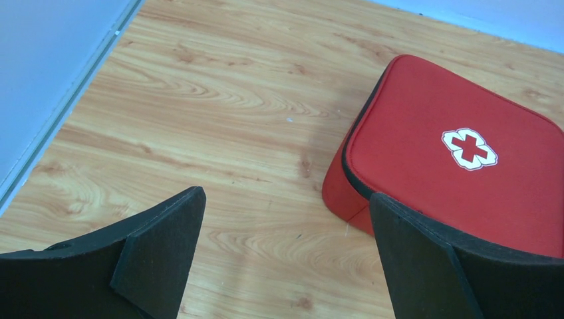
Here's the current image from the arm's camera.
fingertip advance needed to reach the red lid fabric at pixel (x=451, y=149) - 6 inches
lateral correction for the red lid fabric at pixel (x=451, y=149) - 7 inches right
